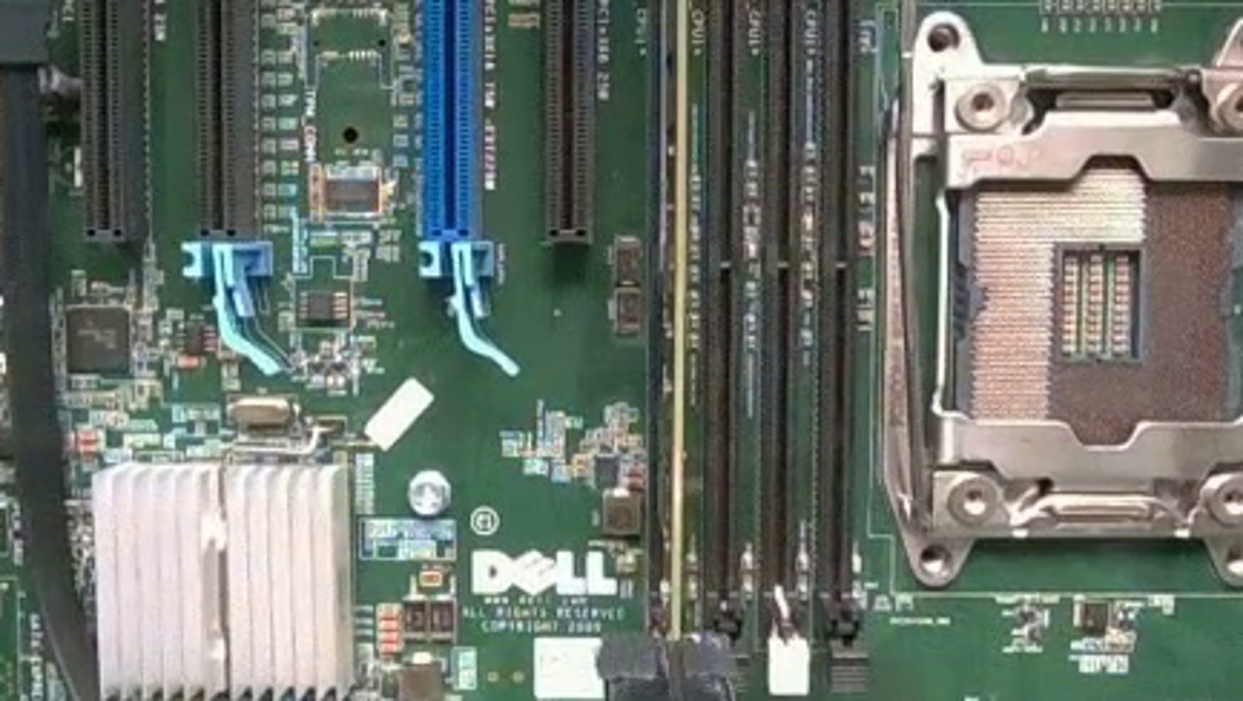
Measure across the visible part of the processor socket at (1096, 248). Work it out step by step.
Physical span: about 8.4 cm
Edge pixels: (1096, 67), (1096, 535)
Span in pixels = 535 - 67 = 468 px
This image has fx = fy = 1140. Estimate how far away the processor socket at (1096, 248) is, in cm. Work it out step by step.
Distance from the camera = focal length * physical span / span in pixels = 1140 * 8.4 / 468 = 20.5 cm
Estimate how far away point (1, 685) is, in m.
0.21
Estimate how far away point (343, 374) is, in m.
0.21
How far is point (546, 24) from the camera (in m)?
0.20
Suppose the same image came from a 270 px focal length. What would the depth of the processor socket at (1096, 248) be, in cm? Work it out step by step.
Distance from the camera = focal length * physical span / span in pixels = 270 * 8.4 / 468 = 4.8 cm
